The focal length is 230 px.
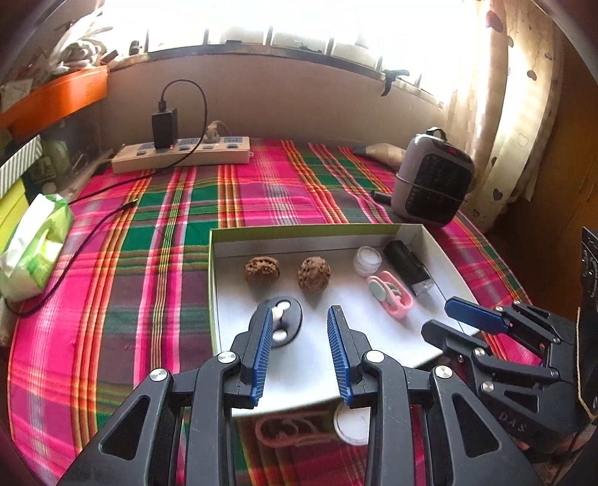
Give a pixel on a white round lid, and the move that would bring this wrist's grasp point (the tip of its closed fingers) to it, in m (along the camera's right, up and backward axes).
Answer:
(353, 422), offset (0.031, -0.062, 0.026)

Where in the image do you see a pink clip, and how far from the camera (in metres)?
(391, 293), 0.193 metres

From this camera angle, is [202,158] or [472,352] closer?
[472,352]

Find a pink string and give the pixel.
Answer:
[287, 427]

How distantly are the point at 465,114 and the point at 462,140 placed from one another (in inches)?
2.81

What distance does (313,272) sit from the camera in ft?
0.607

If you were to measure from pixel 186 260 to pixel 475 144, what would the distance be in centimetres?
58.6

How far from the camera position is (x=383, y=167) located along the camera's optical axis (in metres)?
0.467

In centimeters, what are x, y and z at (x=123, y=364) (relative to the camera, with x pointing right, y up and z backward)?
(-13.2, -8.3, -12.1)

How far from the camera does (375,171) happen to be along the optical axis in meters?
0.441

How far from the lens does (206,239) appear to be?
0.223 m

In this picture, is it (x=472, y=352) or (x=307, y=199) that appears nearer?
(x=472, y=352)

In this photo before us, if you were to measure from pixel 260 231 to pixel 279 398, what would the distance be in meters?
0.136

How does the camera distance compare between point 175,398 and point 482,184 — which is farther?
point 482,184

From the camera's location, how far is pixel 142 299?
0.164 meters

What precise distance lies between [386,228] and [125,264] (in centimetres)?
27.8

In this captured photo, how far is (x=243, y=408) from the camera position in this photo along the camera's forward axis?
6.7 centimetres

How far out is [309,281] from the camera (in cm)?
18.5

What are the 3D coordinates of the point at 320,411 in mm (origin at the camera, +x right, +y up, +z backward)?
(14, -98, -119)

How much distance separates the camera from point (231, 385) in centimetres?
6.8

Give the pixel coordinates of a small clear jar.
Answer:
[367,259]
